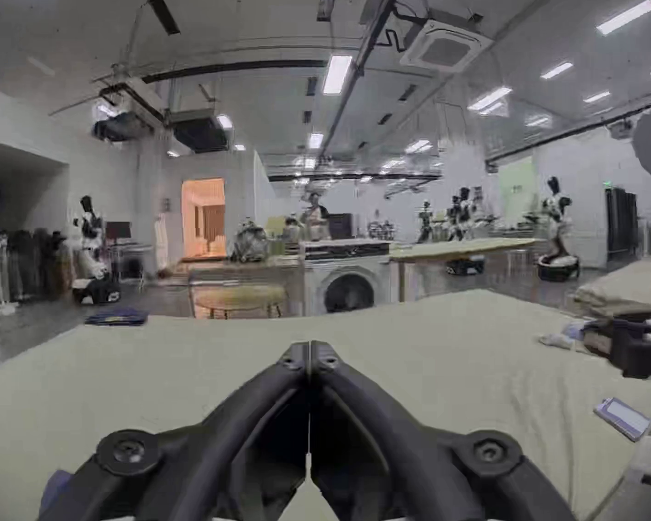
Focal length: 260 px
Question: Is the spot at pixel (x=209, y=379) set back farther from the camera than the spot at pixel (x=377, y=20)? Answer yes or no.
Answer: No.

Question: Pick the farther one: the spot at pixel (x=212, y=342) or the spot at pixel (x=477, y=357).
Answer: The spot at pixel (x=212, y=342).

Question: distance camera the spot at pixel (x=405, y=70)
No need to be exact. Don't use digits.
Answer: Five hundred eighty-one centimetres.

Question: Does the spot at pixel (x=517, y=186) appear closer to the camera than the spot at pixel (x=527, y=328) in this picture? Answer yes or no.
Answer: No.

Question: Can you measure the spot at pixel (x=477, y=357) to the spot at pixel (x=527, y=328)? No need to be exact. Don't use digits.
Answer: Thirty centimetres.

